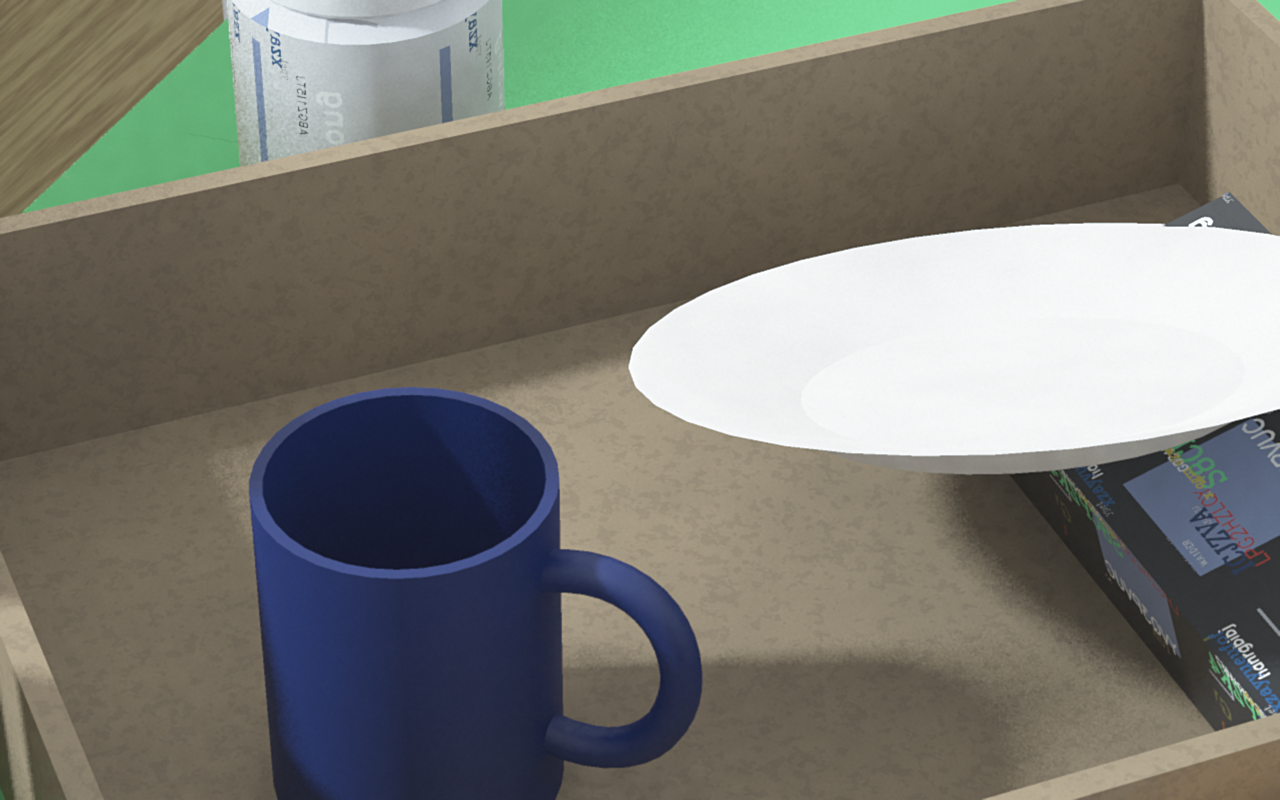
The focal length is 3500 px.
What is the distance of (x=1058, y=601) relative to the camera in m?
0.898

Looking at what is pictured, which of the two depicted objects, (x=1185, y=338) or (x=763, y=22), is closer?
(x=1185, y=338)

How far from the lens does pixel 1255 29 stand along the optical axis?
990mm

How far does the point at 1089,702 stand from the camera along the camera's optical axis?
34.14 inches

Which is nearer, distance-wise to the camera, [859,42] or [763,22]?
[859,42]

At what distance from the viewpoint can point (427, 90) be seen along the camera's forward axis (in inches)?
38.52

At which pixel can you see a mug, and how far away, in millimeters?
[441, 636], 778 millimeters

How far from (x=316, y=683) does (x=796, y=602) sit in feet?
0.508

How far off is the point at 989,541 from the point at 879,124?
142 millimetres

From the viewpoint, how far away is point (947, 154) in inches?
39.88

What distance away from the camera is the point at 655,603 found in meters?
0.786

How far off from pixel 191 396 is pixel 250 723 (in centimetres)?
12.9

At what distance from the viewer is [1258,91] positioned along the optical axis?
3.269ft

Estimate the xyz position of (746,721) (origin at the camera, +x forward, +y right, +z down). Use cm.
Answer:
(86.1, 2.6, 7.9)

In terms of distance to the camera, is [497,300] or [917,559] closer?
[917,559]

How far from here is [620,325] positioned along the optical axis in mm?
996

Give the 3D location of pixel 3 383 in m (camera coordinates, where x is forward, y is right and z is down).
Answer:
(0.931, -0.169, -0.004)

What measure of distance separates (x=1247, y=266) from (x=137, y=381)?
11.72 inches
